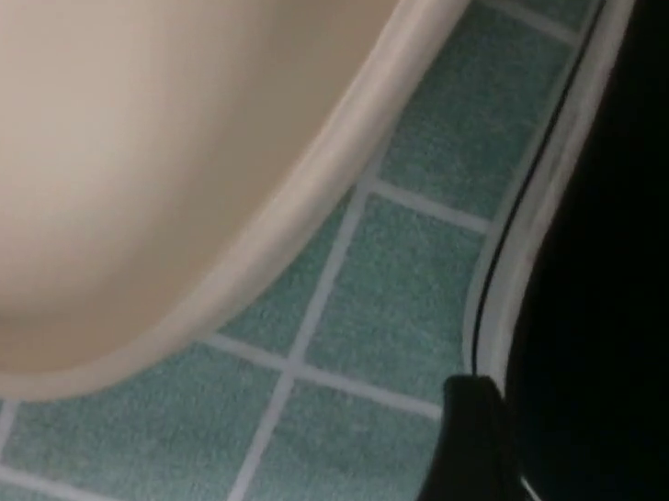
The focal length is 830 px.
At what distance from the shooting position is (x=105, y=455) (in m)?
0.175

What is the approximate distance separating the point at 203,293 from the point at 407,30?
51mm

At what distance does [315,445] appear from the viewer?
18.0cm

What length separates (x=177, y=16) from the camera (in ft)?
0.464

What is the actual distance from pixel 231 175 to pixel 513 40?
0.064 metres

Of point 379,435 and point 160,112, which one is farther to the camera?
point 379,435

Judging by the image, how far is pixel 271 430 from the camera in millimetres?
178

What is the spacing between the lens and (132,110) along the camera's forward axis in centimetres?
14.4

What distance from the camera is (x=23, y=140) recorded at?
0.142 m

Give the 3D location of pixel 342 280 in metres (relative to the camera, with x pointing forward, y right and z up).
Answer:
(0.172, 0.002, -0.006)

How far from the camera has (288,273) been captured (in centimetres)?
17.0

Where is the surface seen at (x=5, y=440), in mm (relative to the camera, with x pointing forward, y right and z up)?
(172, -67, -39)

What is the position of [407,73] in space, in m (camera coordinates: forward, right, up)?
(0.124, 0.011, 0.027)

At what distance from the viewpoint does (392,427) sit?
7.12 inches

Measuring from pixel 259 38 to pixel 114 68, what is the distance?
0.083 ft

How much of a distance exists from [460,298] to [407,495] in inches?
1.82

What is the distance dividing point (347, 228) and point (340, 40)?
4.8 cm

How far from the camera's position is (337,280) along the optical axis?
17.2cm

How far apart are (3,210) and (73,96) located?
0.075ft

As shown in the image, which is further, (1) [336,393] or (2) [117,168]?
(1) [336,393]
